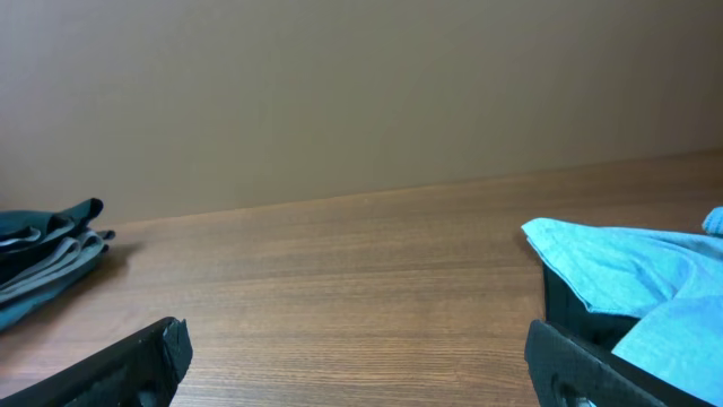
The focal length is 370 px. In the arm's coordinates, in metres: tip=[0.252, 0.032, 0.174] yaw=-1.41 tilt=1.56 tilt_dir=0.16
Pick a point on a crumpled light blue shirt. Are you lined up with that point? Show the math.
Crumpled light blue shirt: at (634, 271)
Spot straight below the gripper: below the image
Error right in the image ≈ 0.222 m
Error up in the image ≈ 0.205 m
Image right, in the arm's axes = (cos(yaw), sin(yaw)) = (cos(-1.41), sin(-1.41)) = (0.160, -0.987)
Image up, in the arm's axes = (-sin(yaw), cos(yaw)) = (0.987, 0.160)
Move = error right × image right + error up × image up = 0.222 × (0.160, -0.987) + 0.205 × (0.987, 0.160) = (0.238, -0.186) m
Target = tip + move = (0.252, 0.032) + (0.238, -0.186) = (0.490, -0.154) m
Length of the move = √(0.238² + (-0.186)²) = 0.302 m
Lined up (within 0.02 m)? 0.302 ≥ 0.02, so no
